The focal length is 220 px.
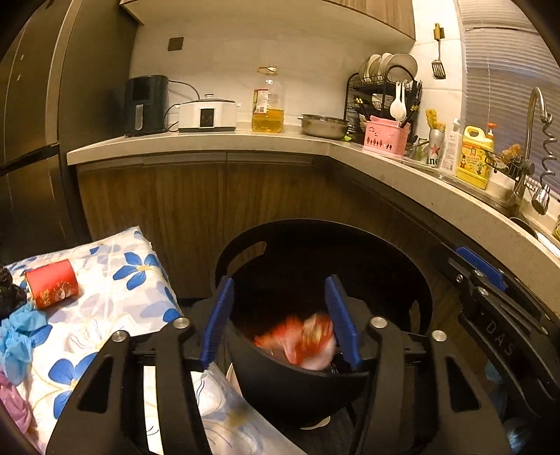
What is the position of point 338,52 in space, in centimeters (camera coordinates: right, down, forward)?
(37.1, -109.2, 96.7)

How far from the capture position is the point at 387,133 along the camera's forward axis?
2.021ft

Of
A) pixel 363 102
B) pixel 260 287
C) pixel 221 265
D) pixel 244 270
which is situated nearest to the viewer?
pixel 221 265

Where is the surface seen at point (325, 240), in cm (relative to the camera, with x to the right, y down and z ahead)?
(6.8, 1.6, 30.7)

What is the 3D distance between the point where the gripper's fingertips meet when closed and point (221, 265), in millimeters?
98

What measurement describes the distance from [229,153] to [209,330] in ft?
2.17

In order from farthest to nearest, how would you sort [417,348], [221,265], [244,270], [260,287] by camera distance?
1. [260,287]
2. [244,270]
3. [221,265]
4. [417,348]

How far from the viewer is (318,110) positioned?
1142mm

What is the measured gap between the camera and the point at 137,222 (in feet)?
2.24

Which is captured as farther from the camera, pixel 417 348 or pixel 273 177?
pixel 273 177

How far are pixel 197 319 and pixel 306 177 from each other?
0.71 m

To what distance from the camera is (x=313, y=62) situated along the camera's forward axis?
989mm

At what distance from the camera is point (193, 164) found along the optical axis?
2.114 ft

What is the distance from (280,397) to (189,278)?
2.650 feet

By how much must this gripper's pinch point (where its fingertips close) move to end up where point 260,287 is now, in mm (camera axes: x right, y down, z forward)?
(-25, 48, 168)

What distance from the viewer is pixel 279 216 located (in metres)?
0.80

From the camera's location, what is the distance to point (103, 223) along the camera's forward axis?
25.45 inches

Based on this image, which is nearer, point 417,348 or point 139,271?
point 417,348

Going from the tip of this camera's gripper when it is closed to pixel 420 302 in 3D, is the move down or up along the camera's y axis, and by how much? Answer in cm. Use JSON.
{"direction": "down", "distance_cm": 4.4}

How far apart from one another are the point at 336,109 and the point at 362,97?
187mm

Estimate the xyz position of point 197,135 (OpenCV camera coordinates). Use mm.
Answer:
(-250, -289, 592)

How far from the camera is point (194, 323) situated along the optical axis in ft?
0.26

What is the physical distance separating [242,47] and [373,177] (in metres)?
1.08

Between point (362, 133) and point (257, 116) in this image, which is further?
point (362, 133)

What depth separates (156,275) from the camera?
290mm

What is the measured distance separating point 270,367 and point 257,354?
1.3 centimetres

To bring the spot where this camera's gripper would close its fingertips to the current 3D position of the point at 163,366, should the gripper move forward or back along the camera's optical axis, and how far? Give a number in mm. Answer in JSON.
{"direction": "back", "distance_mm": 80}
